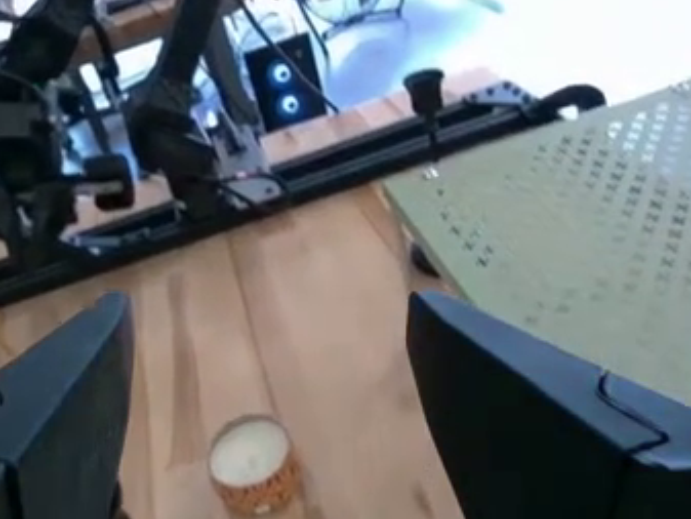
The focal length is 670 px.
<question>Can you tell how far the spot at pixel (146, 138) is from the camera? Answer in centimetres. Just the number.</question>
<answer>62.4</answer>
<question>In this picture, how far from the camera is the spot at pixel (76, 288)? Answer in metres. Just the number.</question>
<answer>0.686</answer>
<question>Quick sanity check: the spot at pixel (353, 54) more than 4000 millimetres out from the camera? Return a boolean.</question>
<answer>false</answer>
